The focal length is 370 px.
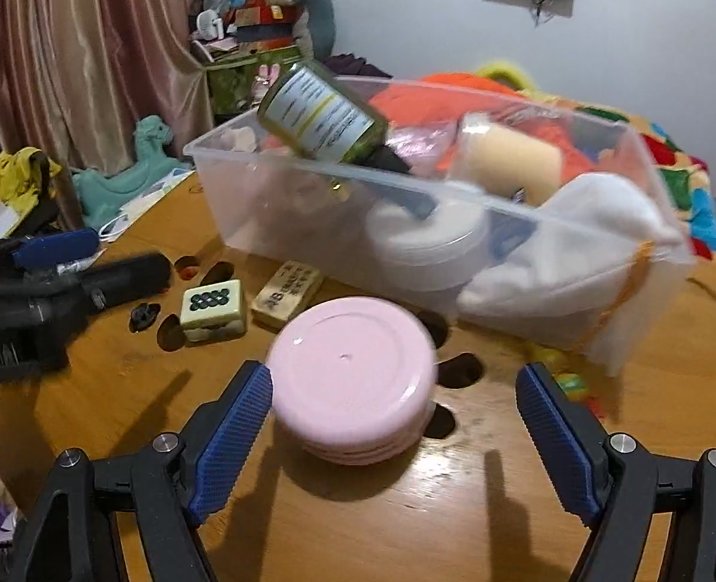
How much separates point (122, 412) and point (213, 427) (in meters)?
0.117

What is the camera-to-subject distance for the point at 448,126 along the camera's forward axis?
0.651 ft

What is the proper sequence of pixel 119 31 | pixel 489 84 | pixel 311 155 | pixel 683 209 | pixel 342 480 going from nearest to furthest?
1. pixel 342 480
2. pixel 311 155
3. pixel 489 84
4. pixel 683 209
5. pixel 119 31

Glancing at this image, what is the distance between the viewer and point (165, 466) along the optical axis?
2.65 inches

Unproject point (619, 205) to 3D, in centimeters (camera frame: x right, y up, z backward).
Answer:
(10.8, 3.5, -12.2)

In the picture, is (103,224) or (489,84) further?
(103,224)

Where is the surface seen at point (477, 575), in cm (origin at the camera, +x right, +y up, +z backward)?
(4.0, -10.4, -9.9)

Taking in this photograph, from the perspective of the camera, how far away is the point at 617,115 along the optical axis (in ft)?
2.240

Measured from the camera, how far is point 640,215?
0.366 feet

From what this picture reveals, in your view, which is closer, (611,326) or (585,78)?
(611,326)

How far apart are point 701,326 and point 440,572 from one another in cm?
21.8

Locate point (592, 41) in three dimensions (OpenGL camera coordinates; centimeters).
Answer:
(99.4, 107.9, -108.4)

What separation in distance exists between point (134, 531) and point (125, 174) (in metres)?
1.813

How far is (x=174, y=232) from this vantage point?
0.257 metres

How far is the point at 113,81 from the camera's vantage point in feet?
4.156

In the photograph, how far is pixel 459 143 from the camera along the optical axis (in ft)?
0.642

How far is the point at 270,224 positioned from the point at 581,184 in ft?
0.535

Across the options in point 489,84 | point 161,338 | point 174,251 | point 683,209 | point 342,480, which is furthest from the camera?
point 683,209

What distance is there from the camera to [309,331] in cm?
13.5

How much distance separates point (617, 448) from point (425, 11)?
185.5cm

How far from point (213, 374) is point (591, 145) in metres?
0.281

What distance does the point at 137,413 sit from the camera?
0.154 meters

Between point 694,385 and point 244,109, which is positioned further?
point 244,109
